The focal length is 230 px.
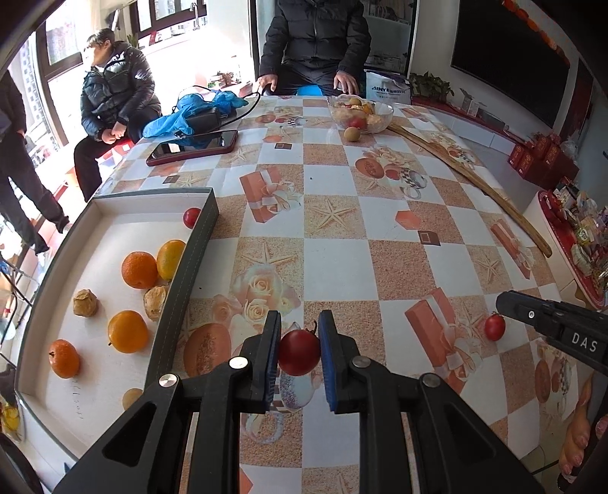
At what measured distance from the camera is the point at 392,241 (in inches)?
8.77

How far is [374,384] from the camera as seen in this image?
65 millimetres

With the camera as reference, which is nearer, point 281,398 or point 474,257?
point 281,398

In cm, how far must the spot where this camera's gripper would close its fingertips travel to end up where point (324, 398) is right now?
6.7

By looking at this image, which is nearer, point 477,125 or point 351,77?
point 351,77

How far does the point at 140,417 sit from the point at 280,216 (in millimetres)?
216

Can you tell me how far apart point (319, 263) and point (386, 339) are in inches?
3.47

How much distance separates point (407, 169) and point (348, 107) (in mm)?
157

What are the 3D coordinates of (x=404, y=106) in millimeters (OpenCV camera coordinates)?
(291, -418, 491)

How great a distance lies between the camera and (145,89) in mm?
791

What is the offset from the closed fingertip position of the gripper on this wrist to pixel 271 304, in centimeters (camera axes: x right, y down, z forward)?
(-2.2, 0.1, 5.4)

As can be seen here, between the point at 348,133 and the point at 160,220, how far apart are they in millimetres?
304

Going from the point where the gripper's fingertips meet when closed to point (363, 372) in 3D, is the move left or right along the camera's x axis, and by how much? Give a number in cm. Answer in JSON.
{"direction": "right", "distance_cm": 2.3}

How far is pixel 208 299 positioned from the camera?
7.35 inches

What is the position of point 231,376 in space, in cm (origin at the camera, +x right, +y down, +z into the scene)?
(-2.3, 4.0, 7.1)

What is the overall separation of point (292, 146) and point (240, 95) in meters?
0.964

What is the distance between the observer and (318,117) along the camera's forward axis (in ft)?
1.336

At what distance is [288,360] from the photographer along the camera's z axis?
0.103 m

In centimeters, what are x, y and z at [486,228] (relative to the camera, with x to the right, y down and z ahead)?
(25.6, -4.2, 23.9)

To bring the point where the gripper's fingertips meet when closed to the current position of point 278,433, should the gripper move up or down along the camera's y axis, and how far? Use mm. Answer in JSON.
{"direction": "down", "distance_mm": 84}

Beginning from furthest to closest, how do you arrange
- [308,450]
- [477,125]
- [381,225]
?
[477,125]
[381,225]
[308,450]

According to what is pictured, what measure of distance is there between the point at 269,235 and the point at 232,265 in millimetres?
47

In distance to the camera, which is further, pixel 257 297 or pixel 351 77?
pixel 351 77

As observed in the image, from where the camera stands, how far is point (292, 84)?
963mm

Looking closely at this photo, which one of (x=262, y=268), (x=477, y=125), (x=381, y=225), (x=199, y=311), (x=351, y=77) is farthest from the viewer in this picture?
(x=477, y=125)

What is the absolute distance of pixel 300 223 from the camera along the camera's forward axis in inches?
9.26

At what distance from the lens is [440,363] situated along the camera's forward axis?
15.2cm
